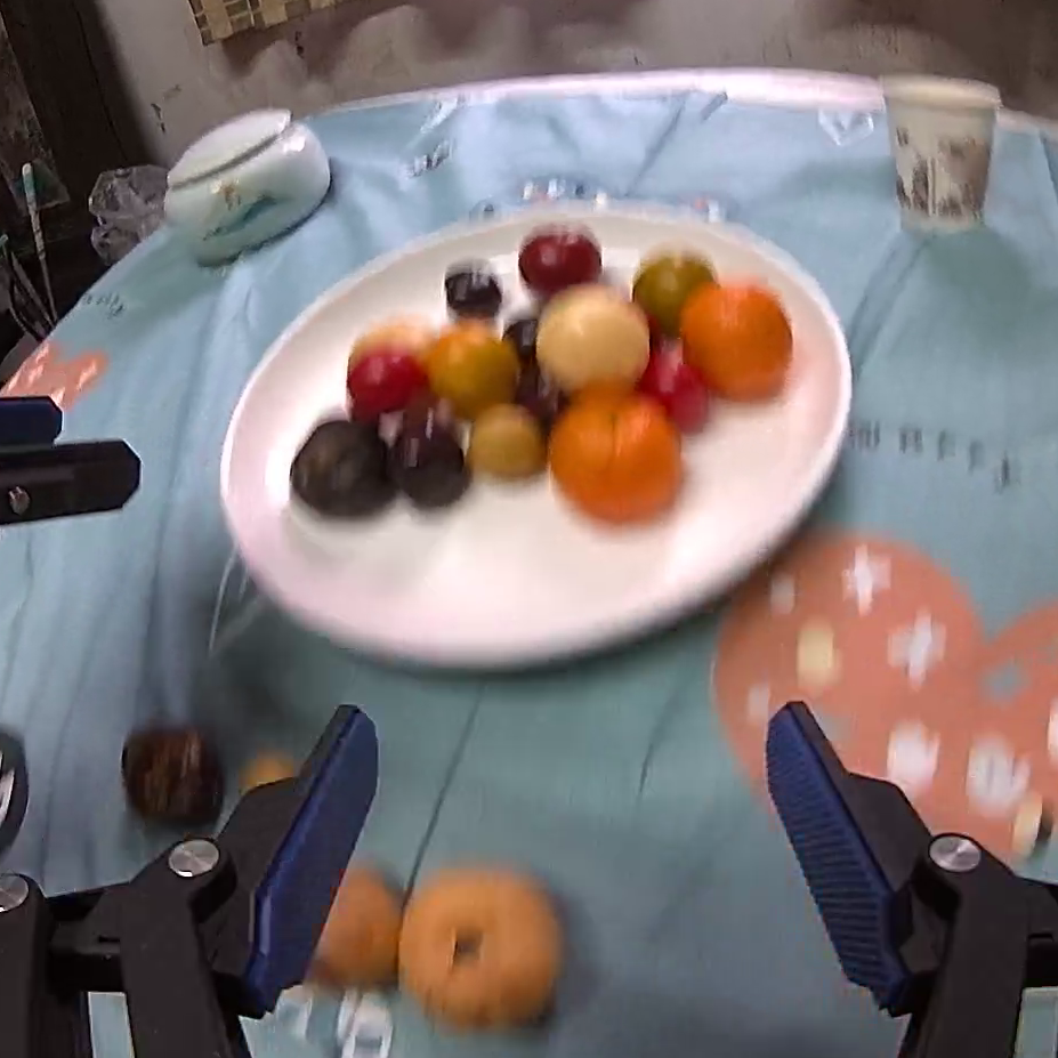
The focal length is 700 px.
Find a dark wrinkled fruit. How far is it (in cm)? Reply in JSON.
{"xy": [341, 463], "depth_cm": 25.4}
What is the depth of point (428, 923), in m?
0.16
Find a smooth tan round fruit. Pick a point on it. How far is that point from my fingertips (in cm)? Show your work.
Where the fingertips would meet: pixel (581, 730), depth ≈ 12.9 cm
Smooth tan round fruit: pixel (595, 339), depth ≈ 23.0 cm
Ahead = object depth - fingertip depth = 23.0 - 12.9 = 10.1 cm
Right of the fingertips ≈ 0.5 cm
Down from the fingertips ≈ -10.3 cm
Distance = √(ahead² + right² + down²) = √(10.1² + 0.5² + (-10.3)²) = 14.4 cm
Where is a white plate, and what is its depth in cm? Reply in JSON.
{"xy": [506, 576], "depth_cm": 24.0}
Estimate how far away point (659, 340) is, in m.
0.29
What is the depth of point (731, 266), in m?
0.30
